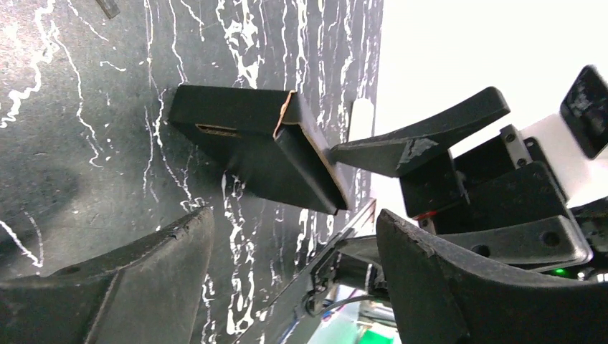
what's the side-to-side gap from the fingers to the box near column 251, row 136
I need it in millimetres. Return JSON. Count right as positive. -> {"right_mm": -23}
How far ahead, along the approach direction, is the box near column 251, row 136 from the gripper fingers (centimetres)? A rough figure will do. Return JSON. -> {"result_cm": 4}
